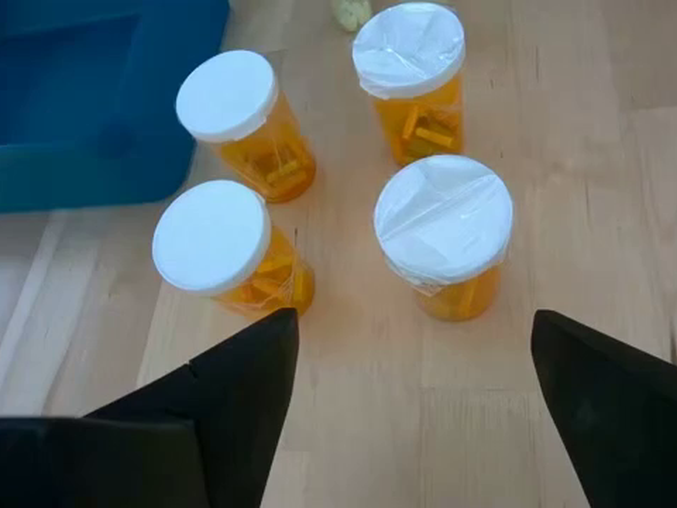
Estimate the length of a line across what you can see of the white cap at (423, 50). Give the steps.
Physical size ≈ 4.5 cm
Edges: (353, 50), (464, 50)
Size in pixels = 464 - 353 = 111 px
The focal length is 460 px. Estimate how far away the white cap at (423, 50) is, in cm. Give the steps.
Depth = focal length · physical size / size in pixels = 460 · 4.5 / 111 = 18.6 cm
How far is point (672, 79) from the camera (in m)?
0.230
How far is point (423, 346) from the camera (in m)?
0.202
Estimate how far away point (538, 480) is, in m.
0.171
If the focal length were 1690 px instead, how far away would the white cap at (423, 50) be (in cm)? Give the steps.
Depth = focal length · physical size / size in pixels = 1690 · 4.5 / 111 = 68.5 cm
